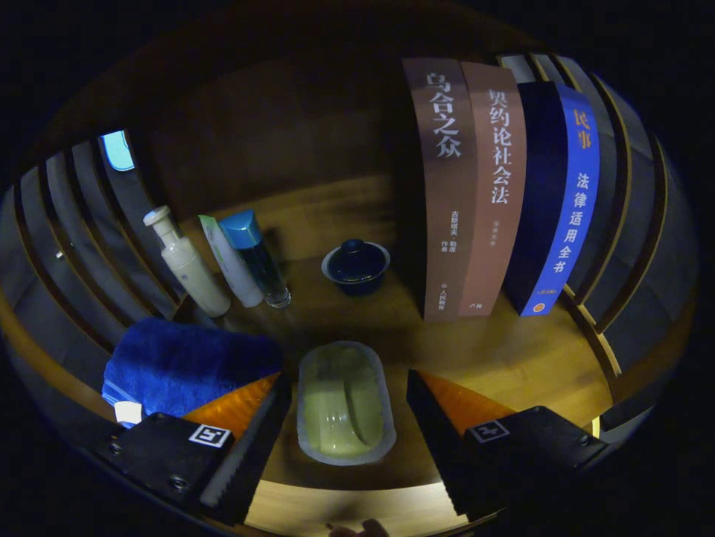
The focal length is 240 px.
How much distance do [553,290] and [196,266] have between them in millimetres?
394

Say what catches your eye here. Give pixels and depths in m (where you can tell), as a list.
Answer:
- folded blue towel (183,365): 0.155 m
- pale green oblong soap dish (345,403): 0.135 m
- white pump bottle (187,265): 0.236 m
- small dark blue lidded cup (356,265): 0.255 m
- wooden countertop (523,359): 0.177 m
- blue-capped clear bottle (255,257)

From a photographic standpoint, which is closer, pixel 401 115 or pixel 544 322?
pixel 544 322

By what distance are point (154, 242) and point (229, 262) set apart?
0.521 feet

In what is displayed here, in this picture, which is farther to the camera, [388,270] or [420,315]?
[388,270]

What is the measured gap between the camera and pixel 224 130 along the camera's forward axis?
234 millimetres

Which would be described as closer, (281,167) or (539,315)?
(539,315)

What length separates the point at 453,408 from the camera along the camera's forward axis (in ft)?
0.290

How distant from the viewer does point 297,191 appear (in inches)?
11.93

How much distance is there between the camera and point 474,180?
138mm

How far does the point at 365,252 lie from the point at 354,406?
0.589ft

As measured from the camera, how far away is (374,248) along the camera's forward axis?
0.278 meters

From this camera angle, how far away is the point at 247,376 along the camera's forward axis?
0.522ft

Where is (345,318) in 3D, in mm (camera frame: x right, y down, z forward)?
(-12, 62, 261)

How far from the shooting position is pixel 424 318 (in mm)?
238

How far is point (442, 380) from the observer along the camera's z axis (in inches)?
4.72

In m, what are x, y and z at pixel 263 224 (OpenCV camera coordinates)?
(-0.137, -0.076, 0.334)

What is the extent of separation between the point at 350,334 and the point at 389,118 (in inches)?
11.35
